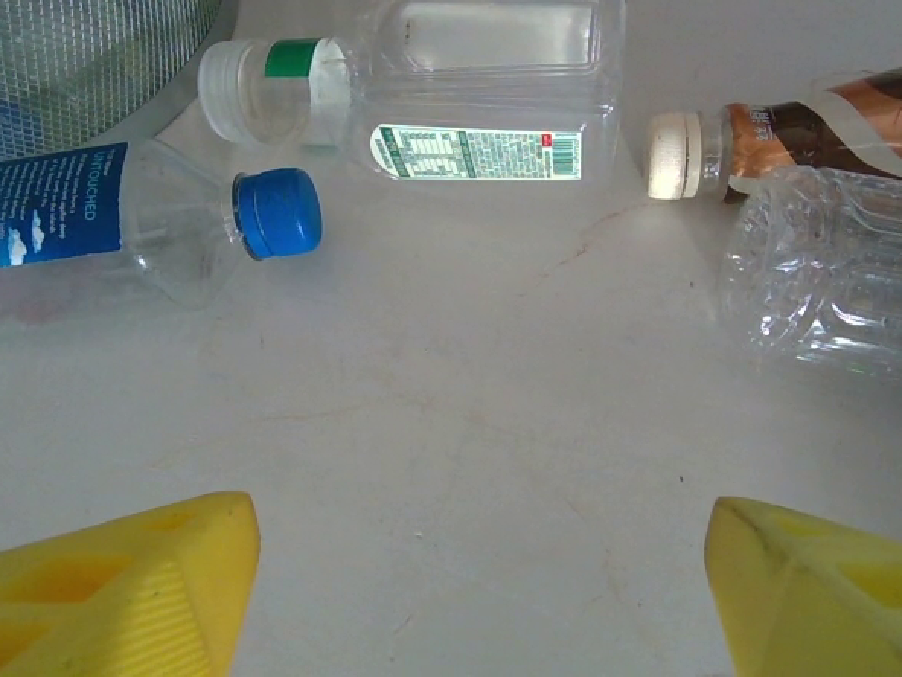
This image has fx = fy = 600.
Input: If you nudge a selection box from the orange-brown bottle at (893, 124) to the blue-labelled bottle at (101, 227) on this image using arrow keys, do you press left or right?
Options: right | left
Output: left
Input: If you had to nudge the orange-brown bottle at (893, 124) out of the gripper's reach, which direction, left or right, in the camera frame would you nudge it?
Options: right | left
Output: right
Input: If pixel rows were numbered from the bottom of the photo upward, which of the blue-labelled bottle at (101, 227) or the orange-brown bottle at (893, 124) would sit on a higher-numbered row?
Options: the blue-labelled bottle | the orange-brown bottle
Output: the orange-brown bottle
